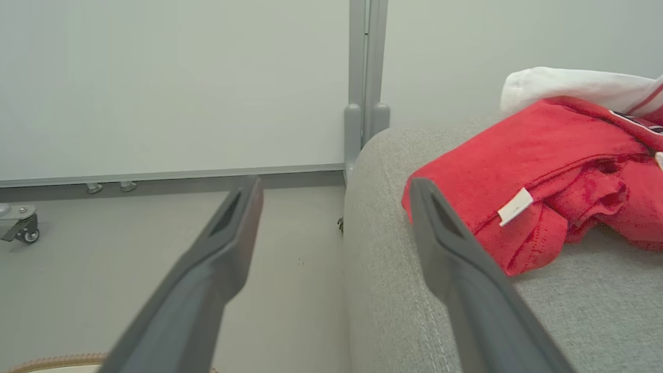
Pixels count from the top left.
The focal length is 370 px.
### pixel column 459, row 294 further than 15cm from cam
Nope

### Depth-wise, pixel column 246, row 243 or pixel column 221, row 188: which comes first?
Should be pixel column 246, row 243.

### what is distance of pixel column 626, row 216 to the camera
The camera is 25.8cm from pixel column 626, row 216.

